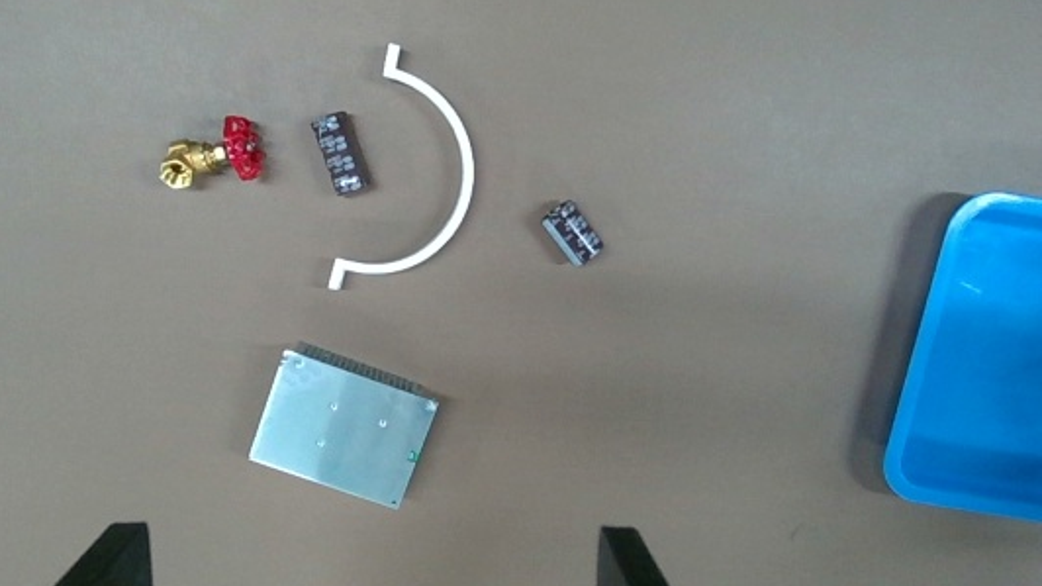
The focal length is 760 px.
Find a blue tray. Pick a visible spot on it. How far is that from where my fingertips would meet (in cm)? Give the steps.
Where the fingertips would meet: pixel (373, 567), depth ≈ 16.4 cm
Blue tray: pixel (966, 439), depth ≈ 65.7 cm
Ahead = object depth − fingertip depth = 65.7 − 16.4 = 49.3 cm
Right of the fingertips ≈ 48.6 cm
Down from the fingertips ≈ 7.7 cm
Distance = √(ahead² + right² + down²) = √(49.3² + 48.6² + 7.7²) = 69.7 cm
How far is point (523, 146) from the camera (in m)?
0.62
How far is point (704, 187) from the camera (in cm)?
62.2
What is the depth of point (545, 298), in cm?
63.6
